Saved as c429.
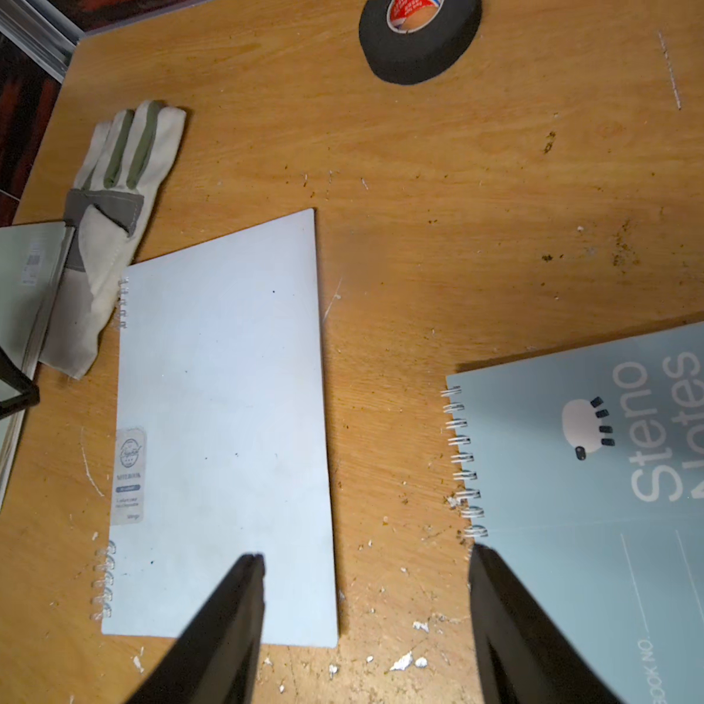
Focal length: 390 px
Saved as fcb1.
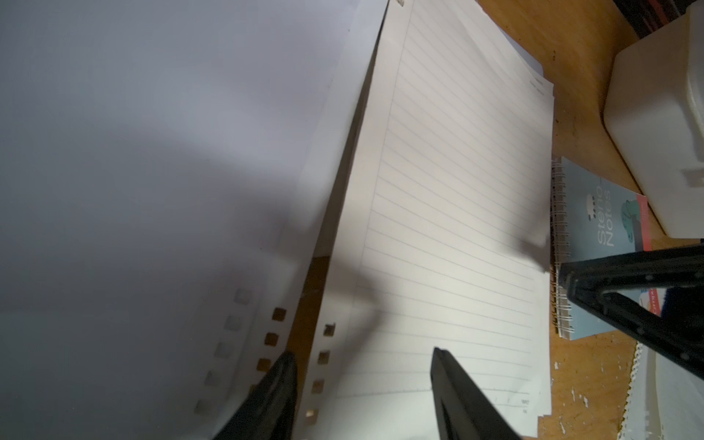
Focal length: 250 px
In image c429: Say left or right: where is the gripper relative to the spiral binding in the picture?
Right.
